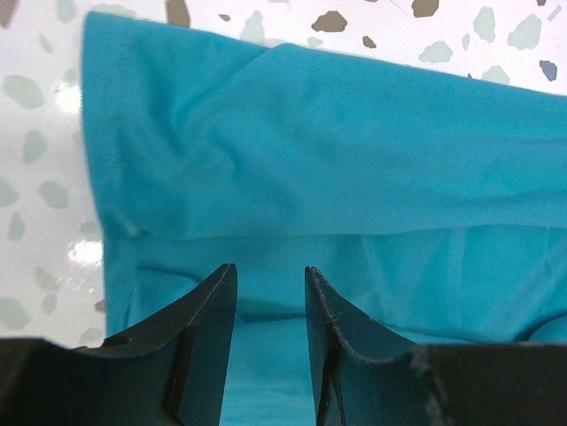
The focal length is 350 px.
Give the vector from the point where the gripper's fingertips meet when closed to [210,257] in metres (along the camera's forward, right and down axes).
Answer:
(0.045, -0.036, -0.001)

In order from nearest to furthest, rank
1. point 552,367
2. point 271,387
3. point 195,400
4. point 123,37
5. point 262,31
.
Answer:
point 552,367
point 195,400
point 123,37
point 262,31
point 271,387

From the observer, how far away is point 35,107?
0.17m

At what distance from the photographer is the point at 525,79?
0.21 metres

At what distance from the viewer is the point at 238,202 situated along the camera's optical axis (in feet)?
0.61

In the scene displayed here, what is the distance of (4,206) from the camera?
17.1 cm

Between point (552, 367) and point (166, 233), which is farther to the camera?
point (166, 233)

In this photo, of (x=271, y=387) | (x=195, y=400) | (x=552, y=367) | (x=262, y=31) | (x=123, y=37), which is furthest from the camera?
(x=271, y=387)

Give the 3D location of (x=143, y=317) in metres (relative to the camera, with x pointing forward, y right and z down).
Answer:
(0.189, -0.080, 0.056)

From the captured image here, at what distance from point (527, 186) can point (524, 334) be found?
10.6 centimetres

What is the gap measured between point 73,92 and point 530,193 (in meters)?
0.26

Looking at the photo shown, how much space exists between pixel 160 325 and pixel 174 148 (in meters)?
0.11

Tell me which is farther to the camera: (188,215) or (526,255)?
(526,255)

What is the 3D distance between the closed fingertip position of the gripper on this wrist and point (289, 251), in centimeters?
5.5

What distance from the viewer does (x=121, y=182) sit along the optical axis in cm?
16.4

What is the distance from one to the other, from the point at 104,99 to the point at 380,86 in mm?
137

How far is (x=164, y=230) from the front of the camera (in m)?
0.18

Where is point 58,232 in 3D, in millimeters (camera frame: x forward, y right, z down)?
(178, -120, 8)

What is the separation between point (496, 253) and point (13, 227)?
0.917ft

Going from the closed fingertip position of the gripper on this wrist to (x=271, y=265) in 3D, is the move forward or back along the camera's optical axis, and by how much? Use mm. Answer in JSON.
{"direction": "forward", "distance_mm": 54}

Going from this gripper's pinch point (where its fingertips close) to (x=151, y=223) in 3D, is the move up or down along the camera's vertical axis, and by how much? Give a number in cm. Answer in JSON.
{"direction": "up", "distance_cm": 2.1}

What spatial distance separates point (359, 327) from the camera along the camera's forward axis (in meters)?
0.08

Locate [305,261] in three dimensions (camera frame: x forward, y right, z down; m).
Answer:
(0.205, 0.009, 0.027)

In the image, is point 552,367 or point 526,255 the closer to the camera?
point 552,367

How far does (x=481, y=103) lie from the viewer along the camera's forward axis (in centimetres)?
19.4

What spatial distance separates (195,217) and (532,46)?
0.22 meters

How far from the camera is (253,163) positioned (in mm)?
181
